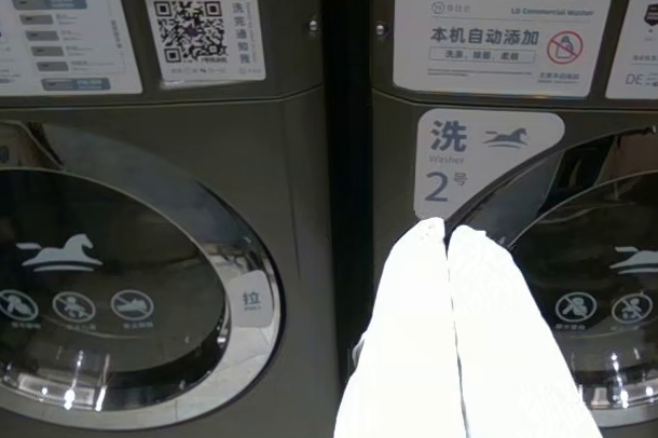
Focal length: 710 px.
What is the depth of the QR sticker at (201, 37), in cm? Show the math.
Actual span ≈ 9.9 cm
Edges: (154, 38), (261, 37)
Span in pixels = √((261 − 154)² + (38 − 37)²) = 107 px
Distance from the camera = focal length × actual span ÷ span in pixels = 710 × 9.9 ÷ 107 = 65.7 cm
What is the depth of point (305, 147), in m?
0.779
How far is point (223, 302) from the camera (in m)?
0.941
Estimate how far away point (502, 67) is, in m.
0.685
